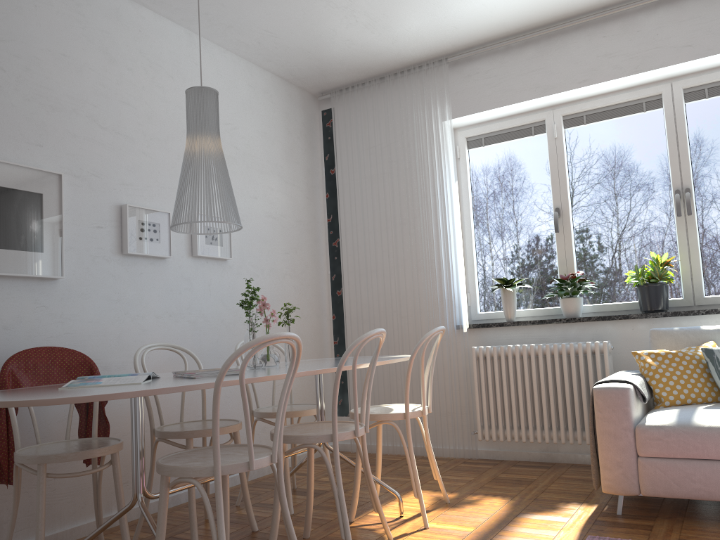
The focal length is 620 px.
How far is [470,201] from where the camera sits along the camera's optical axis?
4.72 m

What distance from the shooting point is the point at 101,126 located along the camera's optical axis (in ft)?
11.0

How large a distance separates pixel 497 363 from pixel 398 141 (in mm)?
1818

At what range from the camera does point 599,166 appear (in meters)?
4.28

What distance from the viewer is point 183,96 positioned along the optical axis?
3902 mm

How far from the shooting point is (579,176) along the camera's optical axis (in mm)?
4349

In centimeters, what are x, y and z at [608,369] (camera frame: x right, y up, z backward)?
(149, -53, -374)

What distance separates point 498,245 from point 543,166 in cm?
65

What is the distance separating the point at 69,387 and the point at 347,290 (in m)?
2.98

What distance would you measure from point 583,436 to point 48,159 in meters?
3.39

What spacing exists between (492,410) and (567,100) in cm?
220

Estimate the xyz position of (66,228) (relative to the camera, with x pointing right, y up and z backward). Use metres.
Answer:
(-1.47, 0.26, -3.12)

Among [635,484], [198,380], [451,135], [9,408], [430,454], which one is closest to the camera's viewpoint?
[198,380]

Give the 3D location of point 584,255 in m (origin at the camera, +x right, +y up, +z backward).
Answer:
(1.55, 0.17, -4.30)

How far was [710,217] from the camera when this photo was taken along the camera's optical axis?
392 centimetres

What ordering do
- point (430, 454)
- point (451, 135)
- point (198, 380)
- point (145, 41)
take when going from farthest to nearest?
point (451, 135) > point (145, 41) > point (430, 454) > point (198, 380)

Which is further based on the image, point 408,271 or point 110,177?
point 408,271

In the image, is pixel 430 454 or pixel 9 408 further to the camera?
pixel 430 454

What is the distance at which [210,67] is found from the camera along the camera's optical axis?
4134mm

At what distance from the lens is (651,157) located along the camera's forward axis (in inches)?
162

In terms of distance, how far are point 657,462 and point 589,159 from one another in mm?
2277

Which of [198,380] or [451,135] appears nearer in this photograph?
[198,380]

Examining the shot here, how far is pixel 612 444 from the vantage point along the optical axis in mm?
2857
